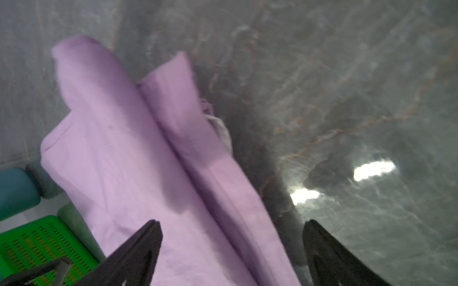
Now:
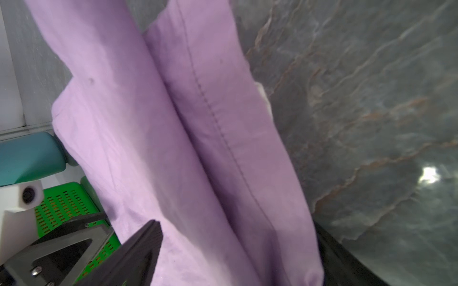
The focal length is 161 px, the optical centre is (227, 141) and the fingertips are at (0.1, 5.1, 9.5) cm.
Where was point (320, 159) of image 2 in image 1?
[259, 159]
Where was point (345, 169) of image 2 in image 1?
[273, 164]
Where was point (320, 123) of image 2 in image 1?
[255, 136]
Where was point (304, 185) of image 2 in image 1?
[253, 180]
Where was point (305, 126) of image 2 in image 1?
[247, 139]
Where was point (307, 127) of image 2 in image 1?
[248, 139]
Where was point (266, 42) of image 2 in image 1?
[216, 87]
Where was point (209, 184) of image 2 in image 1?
[192, 185]
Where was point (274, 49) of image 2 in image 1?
[221, 92]
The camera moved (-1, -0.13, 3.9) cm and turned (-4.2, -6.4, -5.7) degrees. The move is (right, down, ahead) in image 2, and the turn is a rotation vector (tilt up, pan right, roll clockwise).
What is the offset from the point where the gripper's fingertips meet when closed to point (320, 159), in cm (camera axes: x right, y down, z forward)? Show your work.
Same point in image 1: (259, 159)
Lens distortion: small
Without the rotation = (259, 159) rotated by (4.2, 6.4, 5.7) degrees = (276, 152)
Disparity in x = 276 - 320 = -44 px
Pixels from centre = 276 - 227 = 49 px
Depth = (focal length · move right - pixels from centre · move ahead) / disparity = (161 · (-1) - 49 · 3.9) / (-44) = (-161 - 191.1) / (-44) = -352.1 / (-44) = 8.0 cm
Right of the camera = (x - centre x) · depth / focal length = (320 - 227) · 8.0 / 161 = 4.6 cm
Down from the camera = (y - centre y) · depth / focal length = (159 - 141) · 8.0 / 161 = 0.9 cm
From the fingertips = (right, down, depth) - fingertips = (4.6, 0.9, 8.0) - (0.1, 5.1, 9.5) = (4.5, -4.2, -1.5) cm
Between the fingers? no
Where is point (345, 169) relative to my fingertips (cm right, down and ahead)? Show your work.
Same point in image 1: (273, 164)
Lens distortion: small
Without the rotation = (273, 164) rotated by (4.2, 6.4, 5.7) degrees = (291, 158)
Disparity in x = 291 - 345 = -54 px
Pixels from centre = 291 - 227 = 64 px
Depth = (focal length · move right - pixels from centre · move ahead) / disparity = (161 · (-1) - 64 · 3.9) / (-54) = (-161 - 249.6) / (-54) = -410.6 / (-54) = 7.6 cm
Right of the camera = (x - centre x) · depth / focal length = (345 - 227) · 7.6 / 161 = 5.6 cm
Down from the camera = (y - centre y) · depth / focal length = (169 - 141) · 7.6 / 161 = 1.3 cm
From the fingertips = (right, down, depth) - fingertips = (5.6, 1.3, 7.6) - (0.1, 5.1, 9.5) = (5.5, -3.8, -1.9) cm
Between the fingers? no
